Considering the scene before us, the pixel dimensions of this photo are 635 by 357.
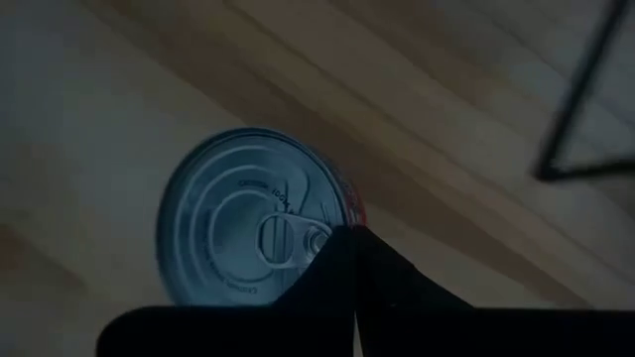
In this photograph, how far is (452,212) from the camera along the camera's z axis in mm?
186

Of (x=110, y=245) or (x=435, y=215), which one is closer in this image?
(x=110, y=245)

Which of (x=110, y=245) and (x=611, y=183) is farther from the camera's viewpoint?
(x=611, y=183)

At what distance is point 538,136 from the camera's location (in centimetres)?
19.9

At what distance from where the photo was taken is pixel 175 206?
0.130 m

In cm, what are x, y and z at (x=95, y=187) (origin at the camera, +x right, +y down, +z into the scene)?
(-11.3, 0.4, 16.0)

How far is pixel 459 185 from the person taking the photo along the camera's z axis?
0.189 metres

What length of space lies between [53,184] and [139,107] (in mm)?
56

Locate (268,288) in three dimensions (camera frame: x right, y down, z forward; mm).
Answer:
(-20, 41, 123)

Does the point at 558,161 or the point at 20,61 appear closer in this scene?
the point at 20,61

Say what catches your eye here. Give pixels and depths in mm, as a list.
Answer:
- pull-tab tin (253, 223): 125 mm

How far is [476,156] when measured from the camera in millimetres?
192

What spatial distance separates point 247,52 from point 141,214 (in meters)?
0.103

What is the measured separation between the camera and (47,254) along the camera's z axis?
0.154 metres

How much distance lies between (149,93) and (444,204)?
0.173m

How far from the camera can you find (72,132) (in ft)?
0.530

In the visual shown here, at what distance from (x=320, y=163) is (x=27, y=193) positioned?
0.149 meters

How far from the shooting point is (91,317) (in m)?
0.154
